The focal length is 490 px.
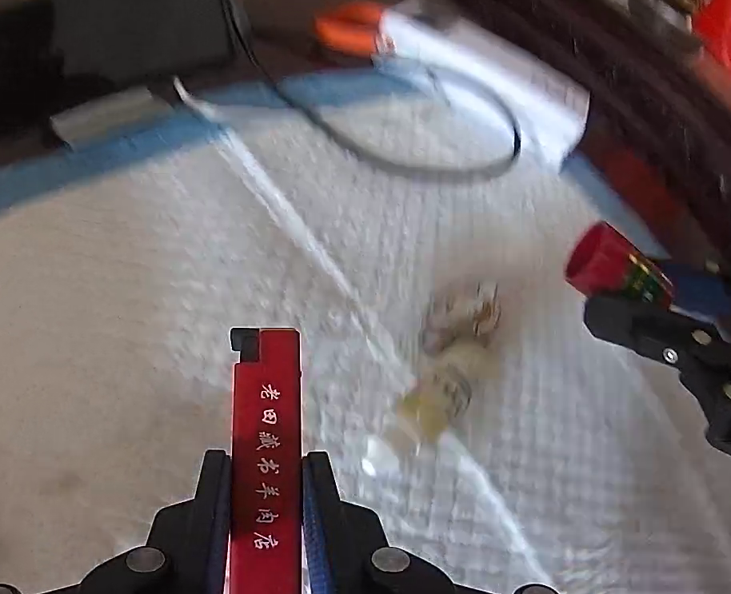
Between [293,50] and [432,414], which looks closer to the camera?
[432,414]

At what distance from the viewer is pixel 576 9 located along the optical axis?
0.565 m

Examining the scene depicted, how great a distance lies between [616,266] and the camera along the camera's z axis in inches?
6.62

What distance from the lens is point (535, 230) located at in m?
0.264

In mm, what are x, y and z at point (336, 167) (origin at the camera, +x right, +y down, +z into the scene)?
(-13, -66, 244)

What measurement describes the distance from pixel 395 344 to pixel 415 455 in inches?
1.83

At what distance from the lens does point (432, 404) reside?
0.552 ft

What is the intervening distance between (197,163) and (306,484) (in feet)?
0.564

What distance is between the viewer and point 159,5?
8.36 inches

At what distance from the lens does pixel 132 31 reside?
209 millimetres

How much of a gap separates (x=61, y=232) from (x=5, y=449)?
3.81 inches

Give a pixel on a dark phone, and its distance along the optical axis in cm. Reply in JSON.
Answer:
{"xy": [85, 45], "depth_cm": 19.6}

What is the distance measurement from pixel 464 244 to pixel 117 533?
195 mm

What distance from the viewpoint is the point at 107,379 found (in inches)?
6.00

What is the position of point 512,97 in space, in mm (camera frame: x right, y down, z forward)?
(98, -127, 289)

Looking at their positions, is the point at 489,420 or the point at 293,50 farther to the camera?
the point at 293,50

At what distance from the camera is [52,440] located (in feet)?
0.441

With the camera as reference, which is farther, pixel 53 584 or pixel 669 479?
pixel 669 479
